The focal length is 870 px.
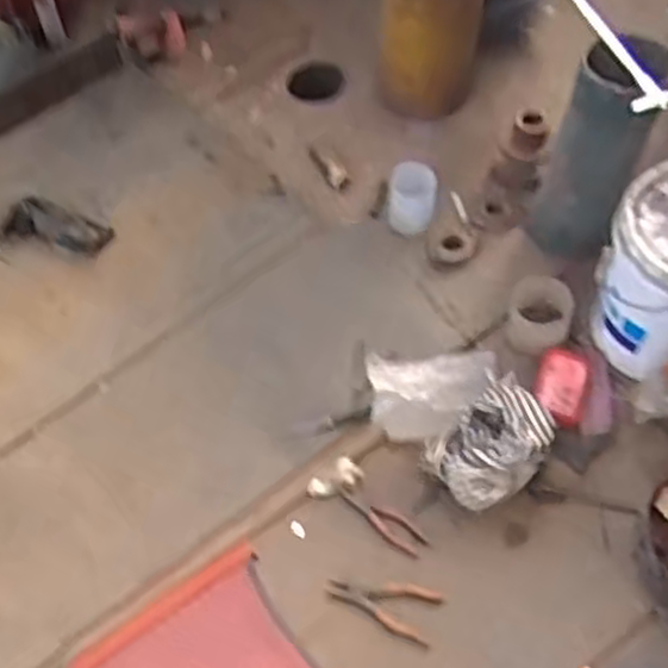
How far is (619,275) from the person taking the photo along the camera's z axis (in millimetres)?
1524

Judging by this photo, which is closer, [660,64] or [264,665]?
[264,665]

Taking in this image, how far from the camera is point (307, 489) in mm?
1538

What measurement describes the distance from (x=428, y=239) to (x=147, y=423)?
2.251 feet

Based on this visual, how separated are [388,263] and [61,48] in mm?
1047

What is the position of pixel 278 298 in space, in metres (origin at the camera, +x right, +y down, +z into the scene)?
(-0.115, -0.072, 1.782)

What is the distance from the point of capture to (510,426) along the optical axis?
1474 millimetres

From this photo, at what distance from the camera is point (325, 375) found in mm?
1697

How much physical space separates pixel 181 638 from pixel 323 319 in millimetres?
793

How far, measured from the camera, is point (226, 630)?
114.5 cm

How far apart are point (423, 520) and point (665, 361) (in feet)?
1.757

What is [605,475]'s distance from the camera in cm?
156.7

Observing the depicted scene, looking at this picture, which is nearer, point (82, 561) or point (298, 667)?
point (298, 667)

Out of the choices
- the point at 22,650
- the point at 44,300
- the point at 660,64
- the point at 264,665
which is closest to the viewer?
the point at 264,665

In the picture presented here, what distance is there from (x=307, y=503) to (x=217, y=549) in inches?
7.19

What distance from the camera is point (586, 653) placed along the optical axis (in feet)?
4.592

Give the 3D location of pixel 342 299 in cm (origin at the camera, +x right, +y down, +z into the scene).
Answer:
(1.5, -6.9, 179.3)

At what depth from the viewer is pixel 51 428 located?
1.604 meters

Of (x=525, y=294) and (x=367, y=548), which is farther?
(x=525, y=294)

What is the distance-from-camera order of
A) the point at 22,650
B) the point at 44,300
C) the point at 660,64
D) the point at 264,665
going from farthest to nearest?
the point at 44,300, the point at 660,64, the point at 22,650, the point at 264,665

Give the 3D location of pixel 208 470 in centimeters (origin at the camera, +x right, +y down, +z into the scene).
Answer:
(-23.6, 25.8, 162.2)

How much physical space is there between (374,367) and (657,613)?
24.47 inches

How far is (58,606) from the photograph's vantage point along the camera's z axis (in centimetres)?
146.1
